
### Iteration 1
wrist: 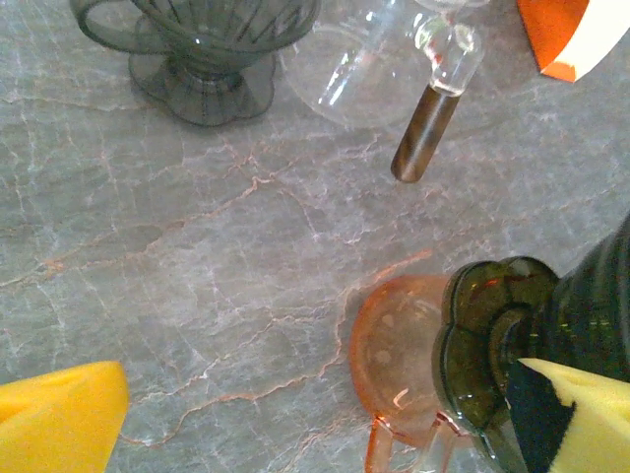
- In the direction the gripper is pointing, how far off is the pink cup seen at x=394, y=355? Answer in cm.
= 12.1

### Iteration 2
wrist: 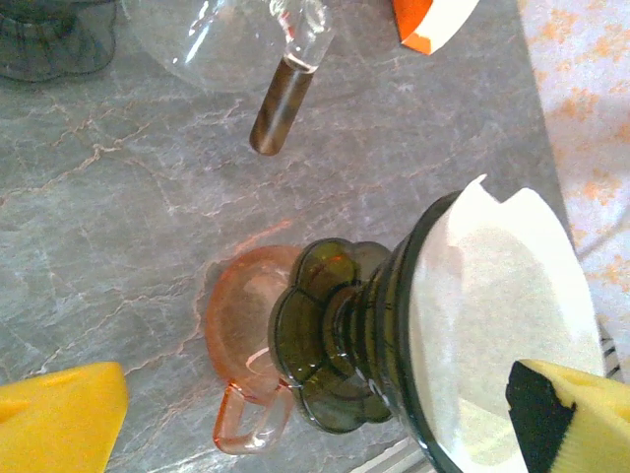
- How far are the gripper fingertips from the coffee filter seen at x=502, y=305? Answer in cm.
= 7.0
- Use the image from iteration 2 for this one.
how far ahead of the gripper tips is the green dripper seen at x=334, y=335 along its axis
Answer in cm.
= 7.5
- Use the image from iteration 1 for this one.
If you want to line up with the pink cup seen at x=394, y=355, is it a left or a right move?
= right
